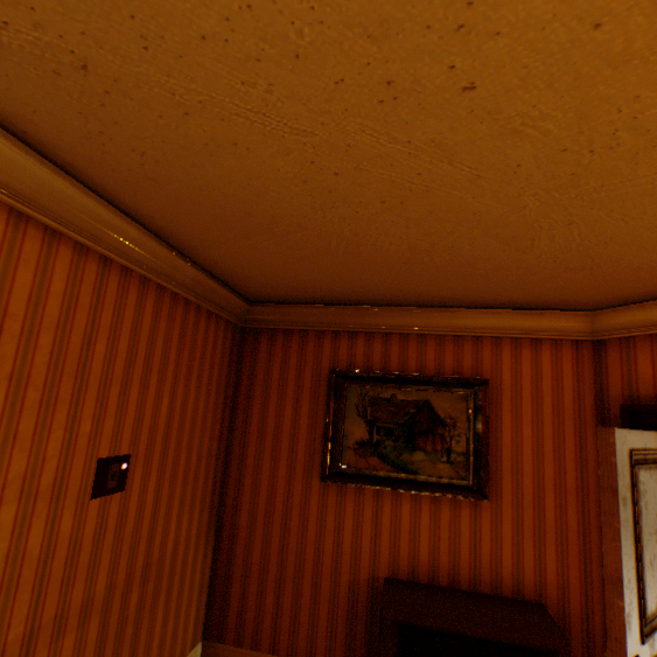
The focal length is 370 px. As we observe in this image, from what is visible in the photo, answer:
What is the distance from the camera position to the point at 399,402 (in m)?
3.30

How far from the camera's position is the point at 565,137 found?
127 centimetres

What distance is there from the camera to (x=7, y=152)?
1.52 meters

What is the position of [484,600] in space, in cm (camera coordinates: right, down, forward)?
(119, 206, 274)

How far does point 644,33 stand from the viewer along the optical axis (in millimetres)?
926

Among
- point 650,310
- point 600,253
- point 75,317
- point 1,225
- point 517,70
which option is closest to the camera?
point 517,70

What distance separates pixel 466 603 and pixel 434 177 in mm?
2929

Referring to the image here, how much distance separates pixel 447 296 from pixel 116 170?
2.39m

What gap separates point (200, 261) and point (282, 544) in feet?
8.21

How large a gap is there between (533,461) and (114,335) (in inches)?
126

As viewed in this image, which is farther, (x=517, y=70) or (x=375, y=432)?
(x=375, y=432)

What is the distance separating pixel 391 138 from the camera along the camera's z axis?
4.45 feet

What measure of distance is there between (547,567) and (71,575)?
3.22m

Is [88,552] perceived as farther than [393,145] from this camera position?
Yes

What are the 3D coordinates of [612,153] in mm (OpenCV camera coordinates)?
(1011, -620, 1326)

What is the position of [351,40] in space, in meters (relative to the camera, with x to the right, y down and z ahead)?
(0.06, -0.77, 1.02)

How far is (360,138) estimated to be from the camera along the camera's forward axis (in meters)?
1.37

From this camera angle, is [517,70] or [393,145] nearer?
[517,70]

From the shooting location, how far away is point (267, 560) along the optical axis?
10.7ft

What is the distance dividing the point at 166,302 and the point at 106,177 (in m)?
1.01

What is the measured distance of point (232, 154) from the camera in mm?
1529

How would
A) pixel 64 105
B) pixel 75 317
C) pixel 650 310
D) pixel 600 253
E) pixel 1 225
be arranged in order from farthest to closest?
pixel 650 310, pixel 600 253, pixel 75 317, pixel 1 225, pixel 64 105

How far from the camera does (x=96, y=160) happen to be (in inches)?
65.1
